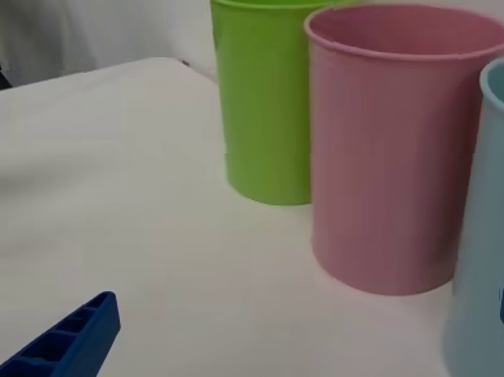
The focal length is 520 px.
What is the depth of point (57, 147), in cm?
68.4
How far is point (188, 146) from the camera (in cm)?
69.2
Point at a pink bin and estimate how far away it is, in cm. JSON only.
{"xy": [393, 115], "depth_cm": 36.6}
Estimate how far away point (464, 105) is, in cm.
36.6
